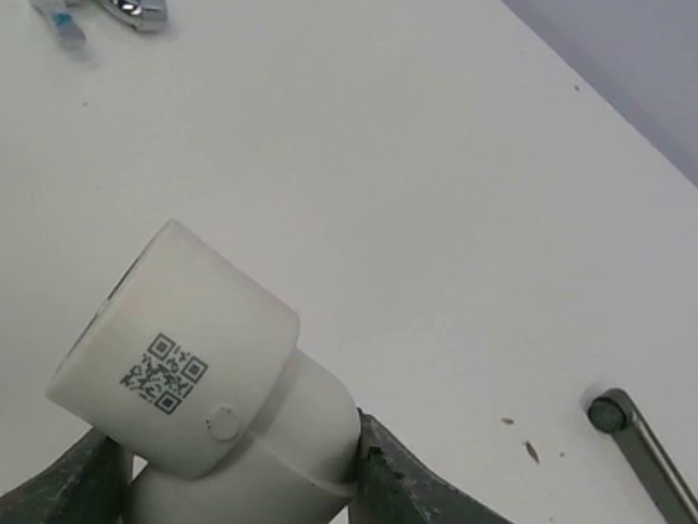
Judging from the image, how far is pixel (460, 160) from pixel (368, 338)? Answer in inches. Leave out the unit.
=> 6.6
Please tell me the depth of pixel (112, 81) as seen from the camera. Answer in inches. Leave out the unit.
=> 17.4
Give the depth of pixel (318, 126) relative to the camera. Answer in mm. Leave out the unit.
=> 497
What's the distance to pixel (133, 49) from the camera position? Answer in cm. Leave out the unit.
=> 45.8
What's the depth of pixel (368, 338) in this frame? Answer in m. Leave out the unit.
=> 0.446
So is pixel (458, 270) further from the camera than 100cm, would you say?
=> no
